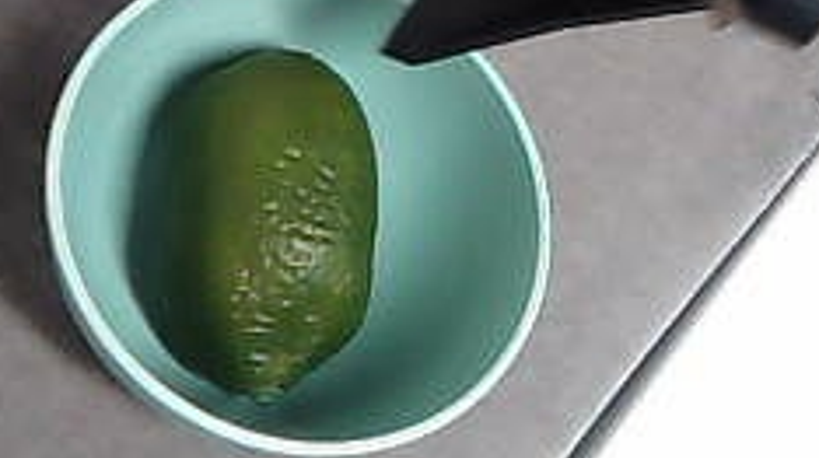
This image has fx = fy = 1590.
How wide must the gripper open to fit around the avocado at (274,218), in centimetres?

5.8 centimetres

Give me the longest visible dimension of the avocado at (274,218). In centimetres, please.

8.4 centimetres

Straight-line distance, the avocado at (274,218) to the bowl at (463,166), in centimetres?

6.2 centimetres

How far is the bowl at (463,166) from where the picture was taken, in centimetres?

40.8 centimetres

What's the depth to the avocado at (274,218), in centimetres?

36.5 centimetres

